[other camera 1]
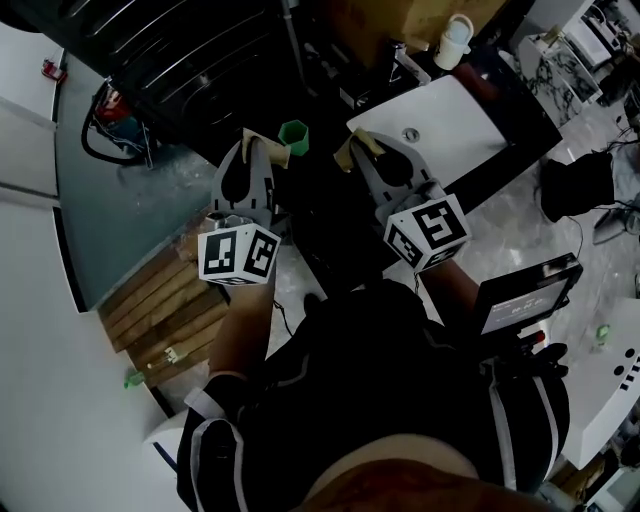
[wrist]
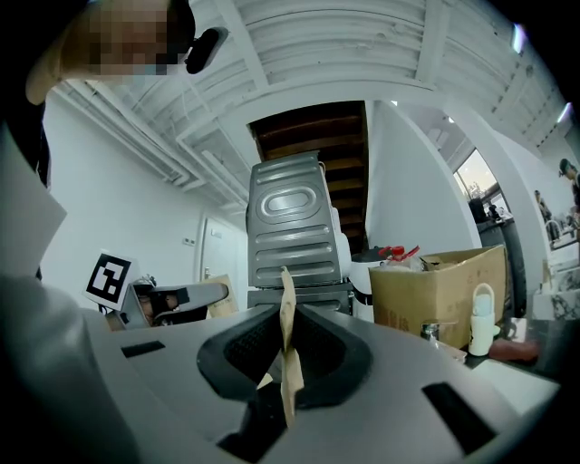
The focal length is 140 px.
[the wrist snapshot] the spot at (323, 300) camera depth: 2 ft
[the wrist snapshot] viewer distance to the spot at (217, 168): 5 ft
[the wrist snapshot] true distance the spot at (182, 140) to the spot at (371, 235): 9 ft
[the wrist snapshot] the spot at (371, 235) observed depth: 7 ft
